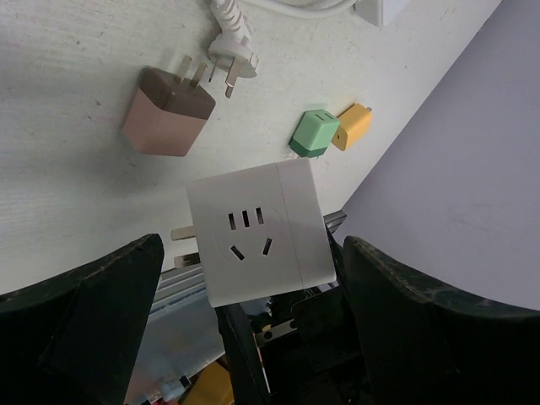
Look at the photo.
Query: By the rule that equal-sized things look smaller with distance, which of two equal-sized objects at these positions would seem largest, the white corded plug at (231,54) or the yellow plug at (355,121)?
Result: the white corded plug
Query: If this photo were turned upside down, which would then appear higher in it: the white cube socket adapter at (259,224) or the white corded plug at (231,54)?
Result: the white cube socket adapter
Query: Applying a synthetic depth-of-field filter focused right near the lens, which would lose less detail, the white cube socket adapter or the yellow plug at (355,121)?
Result: the white cube socket adapter
Query: Which direction, right or left, in the image should the white cube socket adapter be carried to place it onto the yellow plug at (355,121)?
Result: right
Query: Pick the item nearer the photo's right edge: the white corded plug at (231,54) or the green plug at (314,134)?
Result: the green plug
Query: Setting something down next to the white cube socket adapter but not between the white cube socket adapter and the yellow plug at (355,121), which side of the white cube socket adapter should it go, left or right?
Result: left
